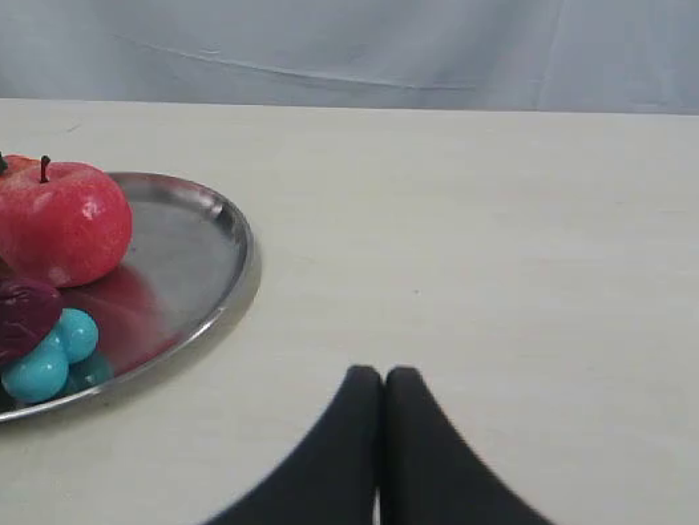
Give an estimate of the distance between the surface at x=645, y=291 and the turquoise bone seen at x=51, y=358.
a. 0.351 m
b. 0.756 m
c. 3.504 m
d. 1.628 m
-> a
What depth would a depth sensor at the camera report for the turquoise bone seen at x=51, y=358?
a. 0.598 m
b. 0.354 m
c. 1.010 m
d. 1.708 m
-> b
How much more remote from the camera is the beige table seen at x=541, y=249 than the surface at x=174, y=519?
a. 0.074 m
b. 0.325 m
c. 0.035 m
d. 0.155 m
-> d
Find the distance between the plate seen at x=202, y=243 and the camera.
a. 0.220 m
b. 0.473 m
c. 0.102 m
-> b
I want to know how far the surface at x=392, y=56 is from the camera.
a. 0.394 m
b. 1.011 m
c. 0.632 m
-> b
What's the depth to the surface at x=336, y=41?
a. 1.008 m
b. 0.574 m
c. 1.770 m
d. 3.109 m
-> a
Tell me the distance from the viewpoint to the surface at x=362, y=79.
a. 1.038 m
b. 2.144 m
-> a
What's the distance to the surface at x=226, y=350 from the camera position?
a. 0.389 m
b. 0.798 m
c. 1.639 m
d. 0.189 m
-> a
